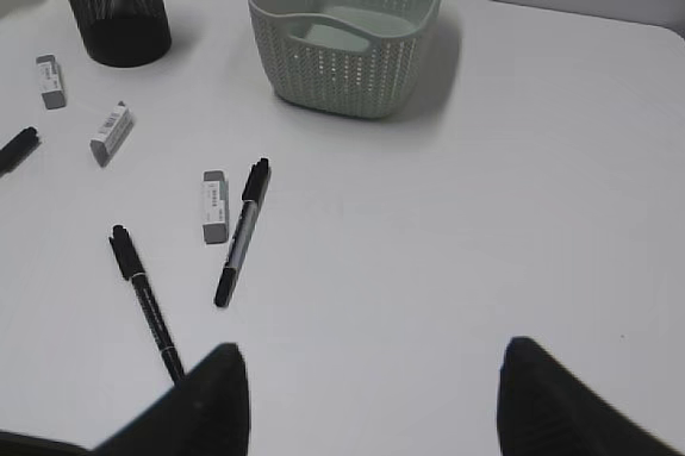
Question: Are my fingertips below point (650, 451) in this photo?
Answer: no

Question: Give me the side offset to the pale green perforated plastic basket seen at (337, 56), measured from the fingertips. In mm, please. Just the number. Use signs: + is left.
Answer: 24

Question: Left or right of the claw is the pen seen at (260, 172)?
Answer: left

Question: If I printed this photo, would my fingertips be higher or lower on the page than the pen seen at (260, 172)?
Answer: lower

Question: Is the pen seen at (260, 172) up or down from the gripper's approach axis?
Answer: down

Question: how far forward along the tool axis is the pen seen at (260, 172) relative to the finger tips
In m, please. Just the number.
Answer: 0.348

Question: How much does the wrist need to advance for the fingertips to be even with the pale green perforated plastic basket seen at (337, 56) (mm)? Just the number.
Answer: 385

